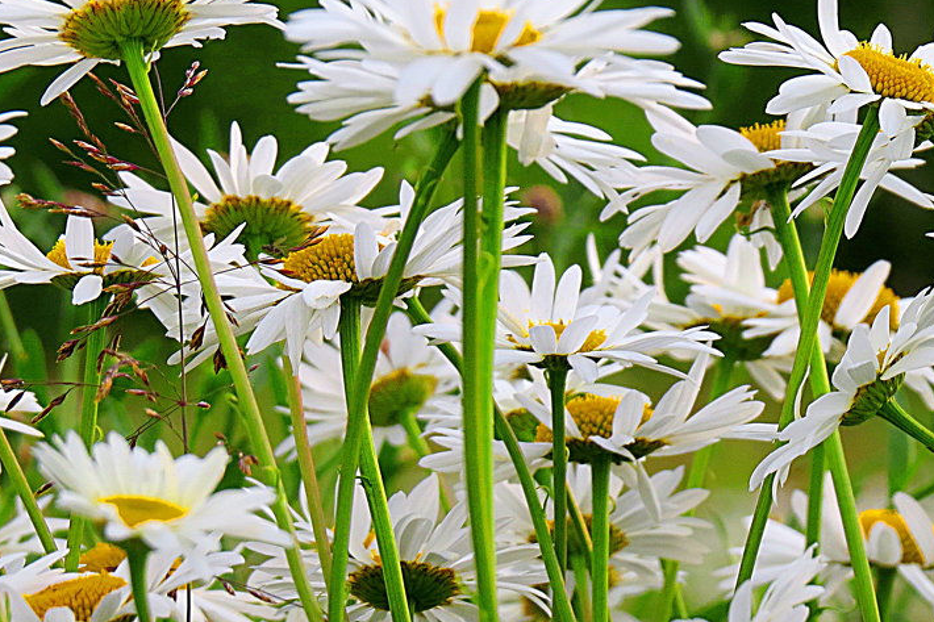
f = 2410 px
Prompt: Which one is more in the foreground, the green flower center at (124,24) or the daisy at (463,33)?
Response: The daisy

